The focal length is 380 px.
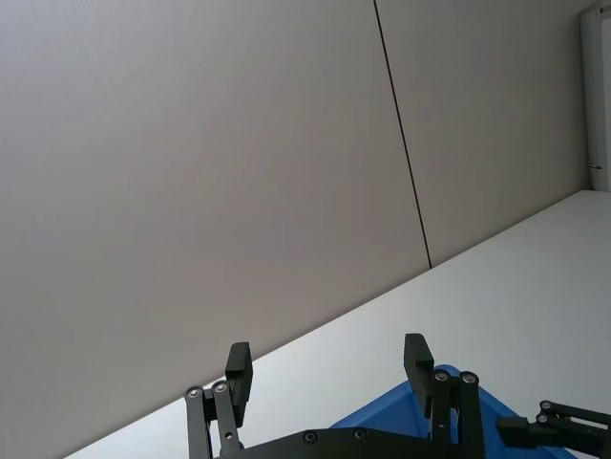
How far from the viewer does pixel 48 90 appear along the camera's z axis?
417 millimetres

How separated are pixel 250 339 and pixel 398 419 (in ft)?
0.92

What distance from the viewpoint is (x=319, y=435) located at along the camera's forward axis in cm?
12.6

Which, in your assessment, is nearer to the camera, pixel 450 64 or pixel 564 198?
pixel 450 64

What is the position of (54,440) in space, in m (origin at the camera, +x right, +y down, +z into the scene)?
(-0.320, 0.275, 0.474)

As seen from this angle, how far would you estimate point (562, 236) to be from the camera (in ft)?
2.19

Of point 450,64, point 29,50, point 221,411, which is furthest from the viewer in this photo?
point 450,64

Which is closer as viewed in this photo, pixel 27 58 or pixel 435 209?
pixel 27 58

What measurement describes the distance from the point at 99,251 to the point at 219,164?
184 millimetres

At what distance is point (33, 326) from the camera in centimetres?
44.5

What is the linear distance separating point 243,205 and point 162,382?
0.891 ft

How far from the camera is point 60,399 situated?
469 mm

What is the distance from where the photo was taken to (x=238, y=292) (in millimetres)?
543

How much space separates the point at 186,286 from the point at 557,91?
77.2 centimetres

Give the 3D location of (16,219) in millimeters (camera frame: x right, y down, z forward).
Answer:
(-330, -5, 423)

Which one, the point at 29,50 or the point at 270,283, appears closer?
the point at 29,50

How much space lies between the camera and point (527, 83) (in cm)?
69.7

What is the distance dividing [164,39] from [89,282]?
0.31 m

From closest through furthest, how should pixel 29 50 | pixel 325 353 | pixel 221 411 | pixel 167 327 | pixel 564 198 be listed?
1. pixel 221 411
2. pixel 29 50
3. pixel 167 327
4. pixel 325 353
5. pixel 564 198

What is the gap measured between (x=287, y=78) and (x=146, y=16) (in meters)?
0.19

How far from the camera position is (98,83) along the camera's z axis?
43.5cm

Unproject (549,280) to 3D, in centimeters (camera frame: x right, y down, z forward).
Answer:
(36.6, 8.6, 56.4)

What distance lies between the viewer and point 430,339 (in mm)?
511
